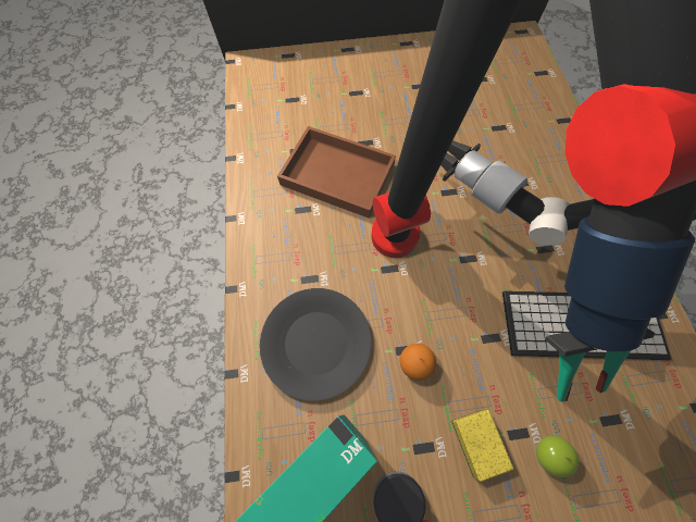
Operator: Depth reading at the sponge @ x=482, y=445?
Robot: ~613 mm
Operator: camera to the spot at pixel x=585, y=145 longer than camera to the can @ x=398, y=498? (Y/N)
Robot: N
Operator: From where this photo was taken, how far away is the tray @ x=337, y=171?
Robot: ~880 mm
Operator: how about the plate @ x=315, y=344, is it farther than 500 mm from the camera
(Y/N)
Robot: Y
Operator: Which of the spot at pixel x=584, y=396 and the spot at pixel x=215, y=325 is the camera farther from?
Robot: The spot at pixel x=215, y=325
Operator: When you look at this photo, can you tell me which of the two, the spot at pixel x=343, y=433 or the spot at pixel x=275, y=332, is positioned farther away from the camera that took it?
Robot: The spot at pixel x=275, y=332
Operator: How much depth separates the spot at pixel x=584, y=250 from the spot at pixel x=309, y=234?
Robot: ~530 mm
